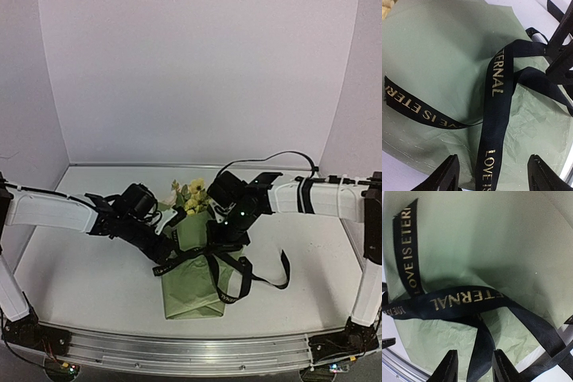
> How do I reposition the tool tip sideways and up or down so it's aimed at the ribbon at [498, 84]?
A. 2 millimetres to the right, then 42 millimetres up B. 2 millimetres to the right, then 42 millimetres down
A
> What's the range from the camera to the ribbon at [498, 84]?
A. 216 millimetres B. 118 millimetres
B
